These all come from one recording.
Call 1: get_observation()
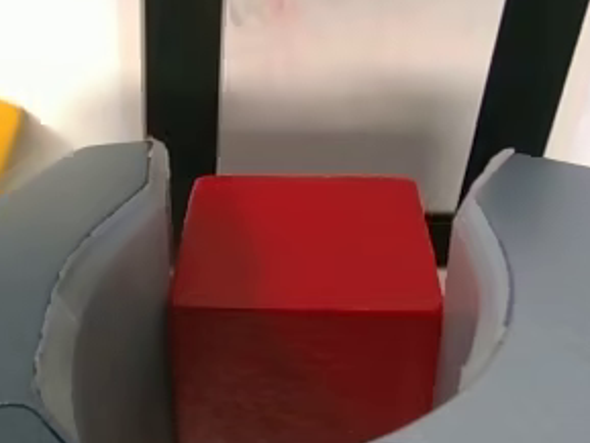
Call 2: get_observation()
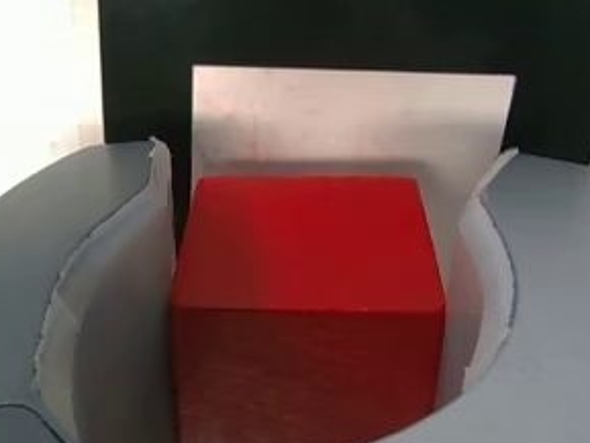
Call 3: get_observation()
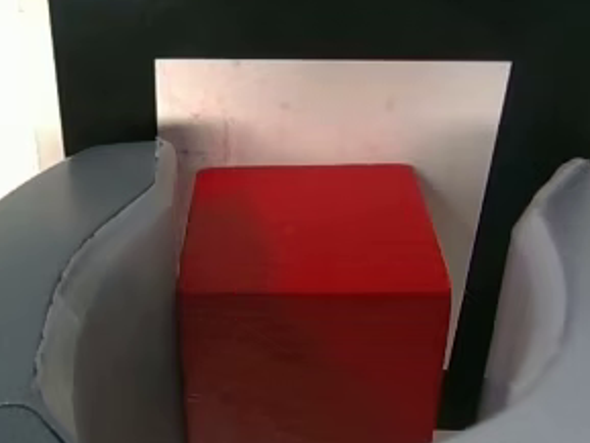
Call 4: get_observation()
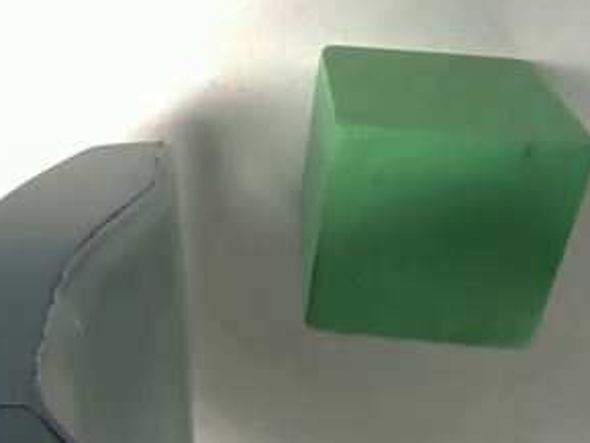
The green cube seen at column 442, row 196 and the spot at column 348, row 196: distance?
~0.014 m.

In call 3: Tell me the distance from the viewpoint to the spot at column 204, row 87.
~0.143 m.

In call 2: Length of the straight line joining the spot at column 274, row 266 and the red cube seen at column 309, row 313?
~0.012 m.

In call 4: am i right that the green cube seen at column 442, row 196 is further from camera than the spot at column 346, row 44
Nope.

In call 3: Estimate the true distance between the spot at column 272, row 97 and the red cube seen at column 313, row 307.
~0.044 m.

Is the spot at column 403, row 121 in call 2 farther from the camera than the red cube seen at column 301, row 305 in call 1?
Yep.

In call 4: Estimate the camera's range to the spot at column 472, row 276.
~0.131 m.

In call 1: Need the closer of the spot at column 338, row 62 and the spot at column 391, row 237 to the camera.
The spot at column 391, row 237.

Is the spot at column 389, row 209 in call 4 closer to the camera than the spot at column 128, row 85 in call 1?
Yep.

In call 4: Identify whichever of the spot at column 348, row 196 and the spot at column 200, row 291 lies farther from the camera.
The spot at column 200, row 291.

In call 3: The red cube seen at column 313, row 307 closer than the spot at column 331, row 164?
Yep.

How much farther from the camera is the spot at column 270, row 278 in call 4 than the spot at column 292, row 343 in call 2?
0.067 m.

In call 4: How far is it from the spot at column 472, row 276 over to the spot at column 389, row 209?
~0.018 m.

